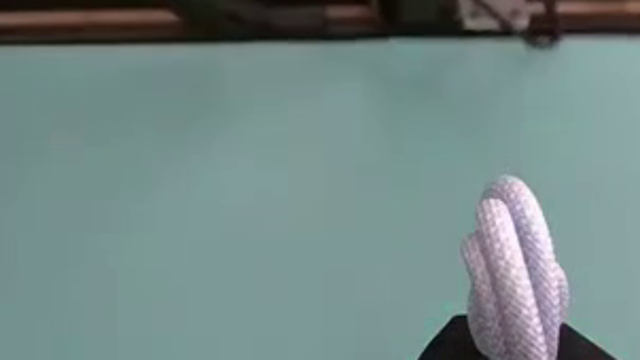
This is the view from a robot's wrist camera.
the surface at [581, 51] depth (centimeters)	49
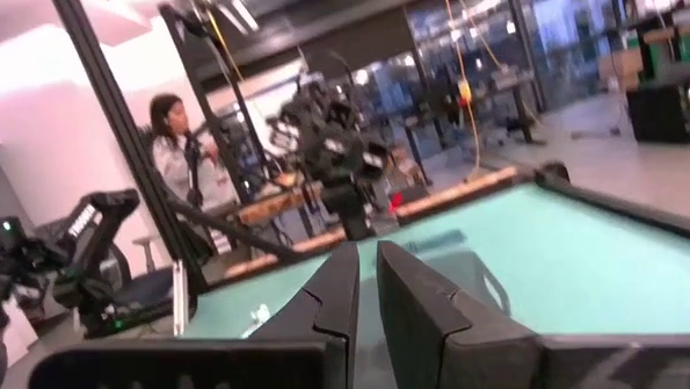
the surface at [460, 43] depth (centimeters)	425
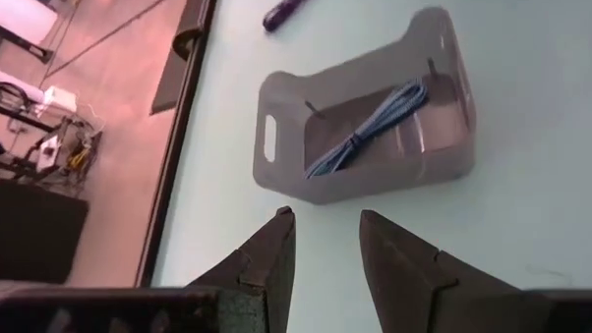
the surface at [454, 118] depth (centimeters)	32
